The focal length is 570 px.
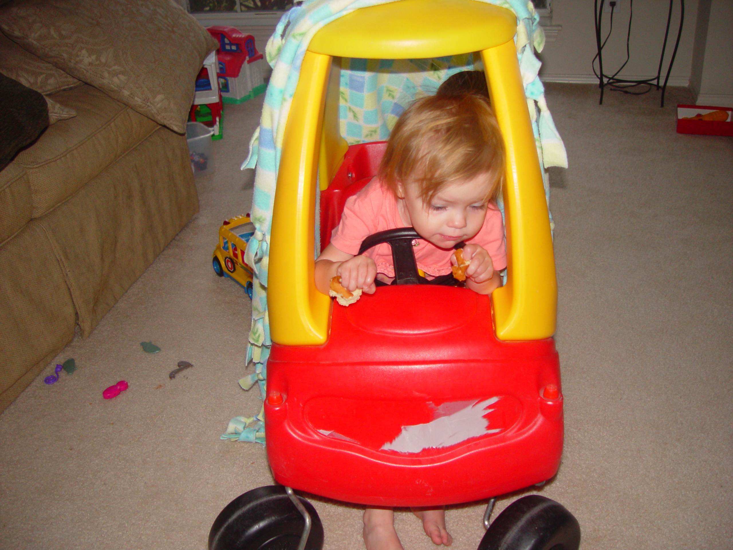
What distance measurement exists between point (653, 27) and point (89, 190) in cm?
250

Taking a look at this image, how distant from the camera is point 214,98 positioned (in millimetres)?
2158

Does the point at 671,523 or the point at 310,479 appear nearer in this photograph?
the point at 310,479

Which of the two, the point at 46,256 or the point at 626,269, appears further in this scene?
the point at 626,269

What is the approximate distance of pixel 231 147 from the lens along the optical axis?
7.06 ft

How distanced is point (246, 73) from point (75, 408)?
1.85m

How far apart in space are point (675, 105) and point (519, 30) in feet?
7.01

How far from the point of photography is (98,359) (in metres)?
1.21

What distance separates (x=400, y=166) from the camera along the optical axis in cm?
81

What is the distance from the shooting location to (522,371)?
0.70 metres

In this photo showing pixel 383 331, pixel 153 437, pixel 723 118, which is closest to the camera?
pixel 383 331

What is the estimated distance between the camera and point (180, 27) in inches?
62.8

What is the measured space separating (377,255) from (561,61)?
2.26 meters

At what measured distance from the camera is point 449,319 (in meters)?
0.73

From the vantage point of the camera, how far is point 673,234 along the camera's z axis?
158cm

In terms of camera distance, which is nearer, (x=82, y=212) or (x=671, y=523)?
(x=671, y=523)

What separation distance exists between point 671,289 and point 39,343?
1.40 meters

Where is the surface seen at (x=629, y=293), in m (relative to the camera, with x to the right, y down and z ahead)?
(0.63, 0.04, 1.36)

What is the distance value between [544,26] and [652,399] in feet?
7.10

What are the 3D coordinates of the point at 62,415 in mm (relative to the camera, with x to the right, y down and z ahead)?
(-573, 264, 1079)

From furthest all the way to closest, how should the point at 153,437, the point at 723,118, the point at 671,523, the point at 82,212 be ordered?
1. the point at 723,118
2. the point at 82,212
3. the point at 153,437
4. the point at 671,523

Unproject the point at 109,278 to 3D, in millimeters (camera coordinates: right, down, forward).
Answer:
(-598, 9, 1332)

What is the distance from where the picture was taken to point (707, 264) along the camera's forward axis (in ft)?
4.75
